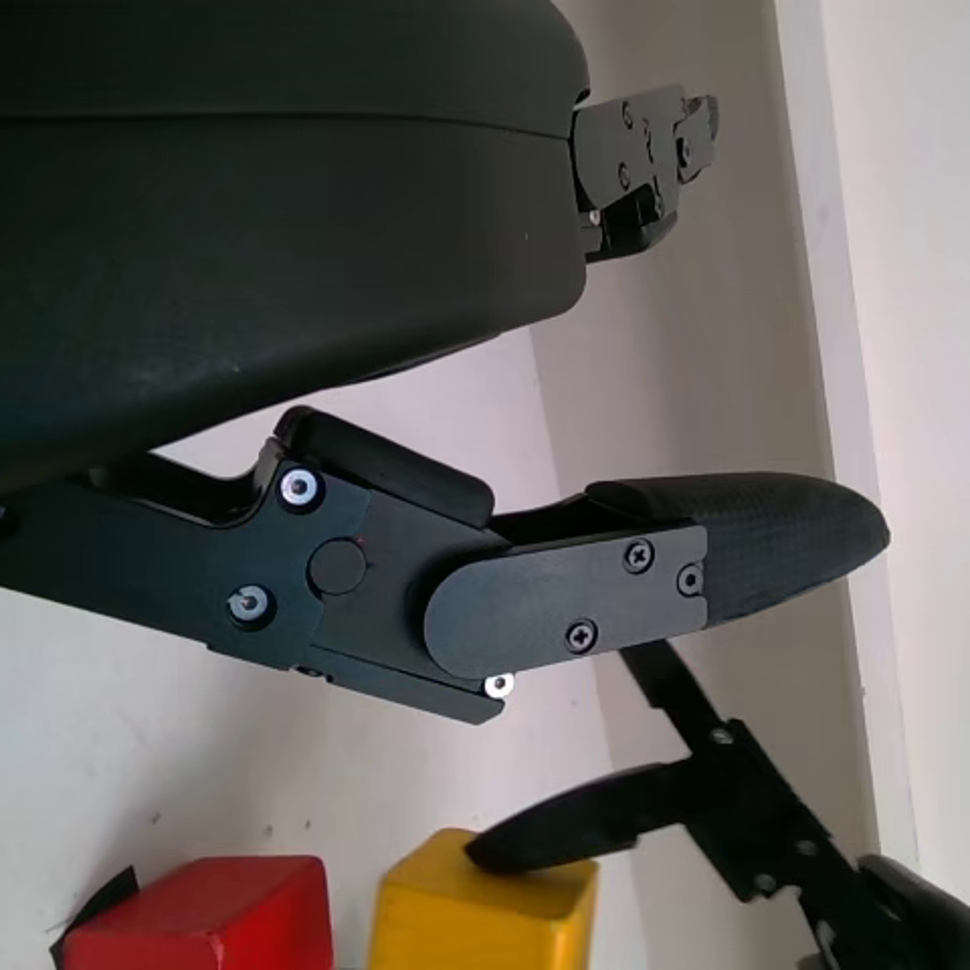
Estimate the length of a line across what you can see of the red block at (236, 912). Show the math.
Real size ≈ 6.1 cm
Edge pixels: (79, 912), (330, 912)
Size in pixels = 330 - 79 = 251 px
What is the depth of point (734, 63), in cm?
40.6
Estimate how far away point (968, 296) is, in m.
0.436
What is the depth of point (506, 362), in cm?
45.6
